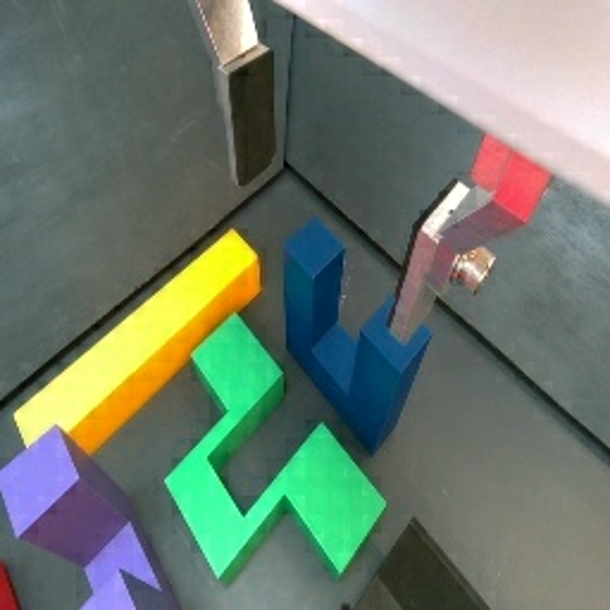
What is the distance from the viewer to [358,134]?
13.25 inches

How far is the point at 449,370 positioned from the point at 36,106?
341 millimetres

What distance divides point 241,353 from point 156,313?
0.249 ft

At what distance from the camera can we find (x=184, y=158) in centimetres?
33.9

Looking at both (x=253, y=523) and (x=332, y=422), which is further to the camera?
(x=332, y=422)

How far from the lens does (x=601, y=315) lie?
0.806 feet

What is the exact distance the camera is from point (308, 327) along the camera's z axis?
0.273m

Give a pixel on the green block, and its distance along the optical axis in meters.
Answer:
[210, 496], 0.244 meters

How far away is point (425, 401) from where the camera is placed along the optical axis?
307 millimetres

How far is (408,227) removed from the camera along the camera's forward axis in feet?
1.119

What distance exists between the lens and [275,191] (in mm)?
423

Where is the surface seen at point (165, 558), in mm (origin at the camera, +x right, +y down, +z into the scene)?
(-91, 130, 255)

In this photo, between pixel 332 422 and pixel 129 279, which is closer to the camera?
pixel 332 422

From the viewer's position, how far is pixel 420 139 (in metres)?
0.292

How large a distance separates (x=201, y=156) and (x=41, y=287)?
16.0 cm

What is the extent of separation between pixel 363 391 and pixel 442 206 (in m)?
0.153

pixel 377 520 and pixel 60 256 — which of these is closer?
pixel 377 520

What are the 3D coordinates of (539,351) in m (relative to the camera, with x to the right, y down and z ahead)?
(0.193, 0.026, 0.295)
